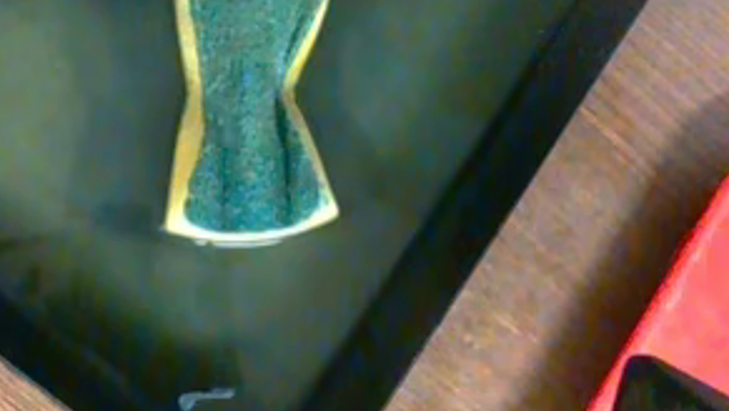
Pick the farther one: pixel (412,114) or pixel (56,339). Answer in a sentence.
Answer:
Pixel (412,114) is the more distant one.
depth from camera for pixel (715,116)
No need to be exact. Tell me briefly.
Answer:
About 325 mm from the camera.
camera to pixel (630,264) distance pls
No need to be exact. Tell me briefly.
Answer:
Approximately 312 mm.
What is the distance between the camera and pixel (675,144)? No need to be exact. Answer in a sentence.
Answer:
I'd estimate 320 mm.
quick q: pixel (156,16) under 400 mm from the cam? (Y/N)
Answer:
Y
Measure pixel (419,219) to pixel (156,16), straight line. No need to be exact. Tell me briefly.
Answer:
Estimated: 113 mm.
Next, the distance between pixel (630,264) and pixel (412,114). No need to be exact. Tell me briefly.
Answer:
About 95 mm apart.
